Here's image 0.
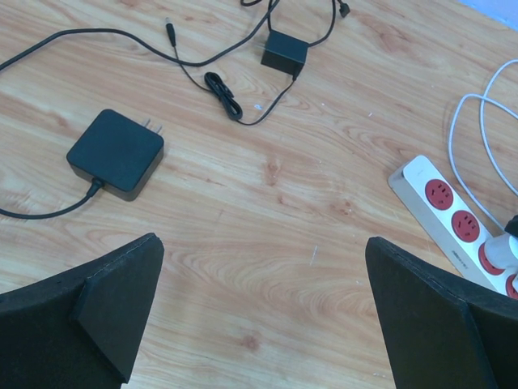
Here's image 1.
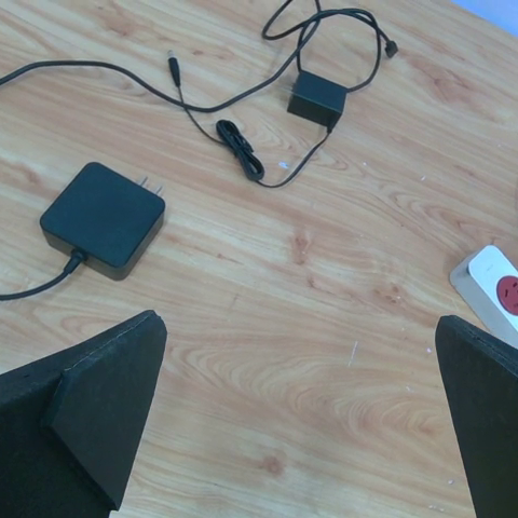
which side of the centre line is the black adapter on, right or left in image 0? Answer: left
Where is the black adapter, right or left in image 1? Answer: left
